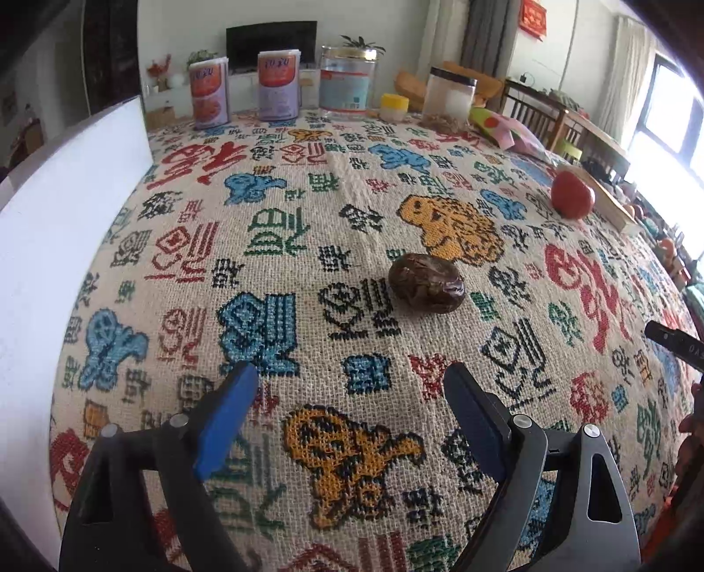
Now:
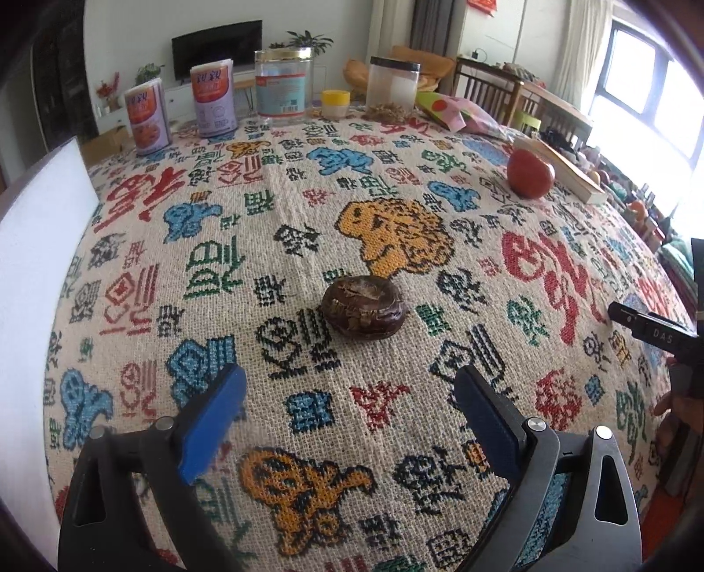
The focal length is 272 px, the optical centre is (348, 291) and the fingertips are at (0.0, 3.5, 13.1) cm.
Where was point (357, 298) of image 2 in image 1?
[426, 270]
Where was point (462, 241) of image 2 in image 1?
[510, 245]
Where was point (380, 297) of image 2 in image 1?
[445, 273]
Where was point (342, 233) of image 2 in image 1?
[404, 220]
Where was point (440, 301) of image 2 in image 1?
[491, 292]
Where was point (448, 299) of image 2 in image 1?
[498, 292]
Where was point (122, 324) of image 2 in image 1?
[172, 272]
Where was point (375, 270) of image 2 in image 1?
[435, 255]
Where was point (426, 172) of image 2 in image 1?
[478, 180]
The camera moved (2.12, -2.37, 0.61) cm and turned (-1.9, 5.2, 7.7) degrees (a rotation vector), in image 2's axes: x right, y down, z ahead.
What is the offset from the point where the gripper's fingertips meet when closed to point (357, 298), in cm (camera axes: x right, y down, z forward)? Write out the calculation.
In image 1: (426, 270)
Lens distortion: small
With the camera's turn undone = (426, 270) rotated by (1.9, -5.2, -7.7) degrees = (396, 253)
Disparity in y = 253 - 298 = -45 px
Pixels from centre = 253 - 291 = -38 px
Depth = (focal length * move down - pixels from centre * move ahead) / disparity = (272 * (-2.37) - (-38) * 0.61) / (-45) = (-644.64 - (-23.18)) / (-45) = -621.46 / (-45) = 13.8 cm
Right of the camera = (x - centre x) * depth / focal length = (357 - 348) * 13.8 / 272 = 0.5 cm
Down from the camera = (y - centre y) * depth / focal length = (298 - 291) * 13.8 / 272 = 0.4 cm
Offset = (right, down, depth) - fingertips = (0.5, 0.4, 13.8) - (0.0, 3.5, 13.1) = (0.5, -3.1, 0.7) cm
Between the fingers? no
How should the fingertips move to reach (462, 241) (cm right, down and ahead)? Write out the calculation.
In image 1: (510, 245)
Lens distortion: too large to triangulate
Depth by eye ~ 20.8 cm
Right of the camera ~ 9.3 cm
Down from the camera ~ -4.1 cm
Offset = (right, down, depth) - fingertips = (9.3, -4.1, 20.8) - (0.0, 3.5, 13.1) = (9.3, -7.6, 7.7) cm
Between the fingers? no
